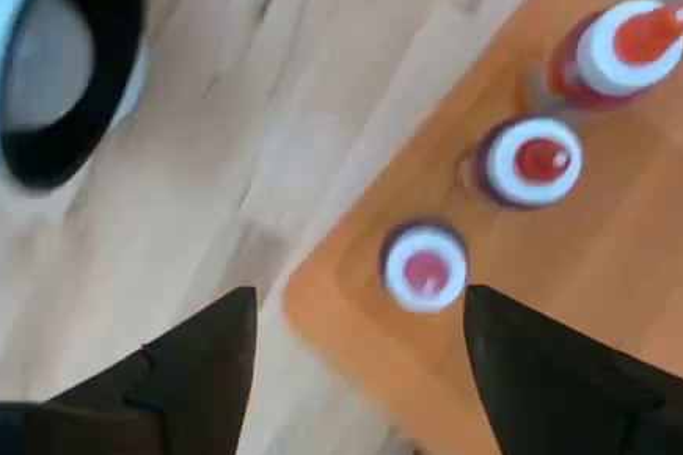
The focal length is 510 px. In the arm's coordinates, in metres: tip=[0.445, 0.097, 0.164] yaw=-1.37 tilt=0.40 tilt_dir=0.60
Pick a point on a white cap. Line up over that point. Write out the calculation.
White cap: at (427, 258)
Spot straight below the gripper: (378, 282)
Error right in the picture ~ 0.016 m
Error up in the picture ~ 0.009 m
Picture right, in the arm's axes = (cos(yaw), sin(yaw)) = (cos(-1.37), sin(-1.37)) = (0.199, -0.980)
Picture up, in the arm's axes = (-sin(yaw), cos(yaw)) = (0.980, 0.199)
Move = error right * picture right + error up * picture up = 0.016 * (0.199, -0.980) + 0.009 * (0.980, 0.199) = (0.012, -0.014) m
New position = tip + move = (0.445, 0.097) + (0.012, -0.014) = (0.457, 0.083) m
Distance to move = sqrt(0.012**2 + (-0.014)**2) = 0.018 m
Lined up to begin with (within 0.02 m)? 0.018 < 0.02, so yes
